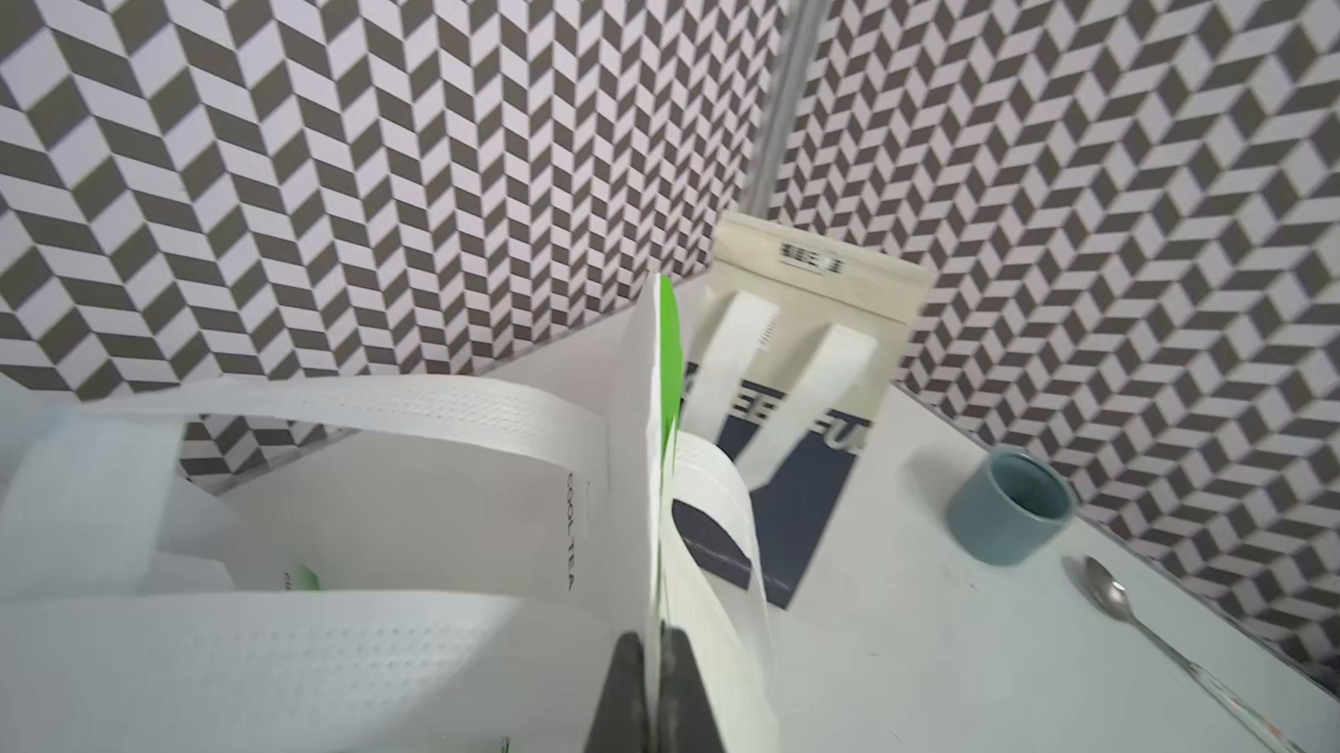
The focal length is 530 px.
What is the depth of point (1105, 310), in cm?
50.6
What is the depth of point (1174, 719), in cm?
40.0
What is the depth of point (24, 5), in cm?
25.8
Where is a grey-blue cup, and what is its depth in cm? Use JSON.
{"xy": [1009, 510], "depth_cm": 43.7}
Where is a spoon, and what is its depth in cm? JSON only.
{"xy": [1110, 596], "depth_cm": 45.1}
